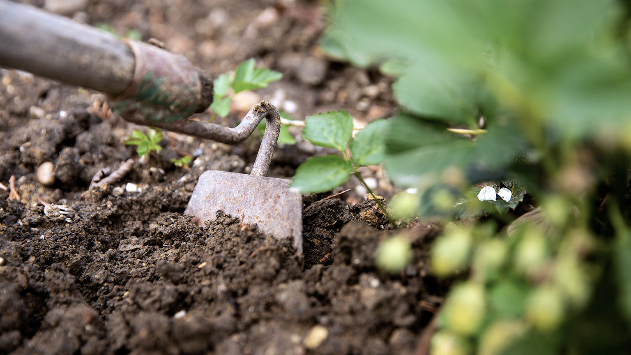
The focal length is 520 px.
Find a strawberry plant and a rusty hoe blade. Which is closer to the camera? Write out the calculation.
Strawberry plant: at (346, 146), depth ~ 41.3 cm
Rusty hoe blade: at (252, 187), depth ~ 47.2 cm
Comparison: 41.3 < 47.2
Closer to the camera: strawberry plant
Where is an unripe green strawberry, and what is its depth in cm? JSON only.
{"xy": [465, 308], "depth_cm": 27.3}
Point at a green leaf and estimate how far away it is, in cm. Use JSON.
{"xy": [447, 148], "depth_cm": 32.9}
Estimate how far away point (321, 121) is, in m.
0.422
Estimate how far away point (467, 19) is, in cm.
29.1
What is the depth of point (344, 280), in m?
0.382
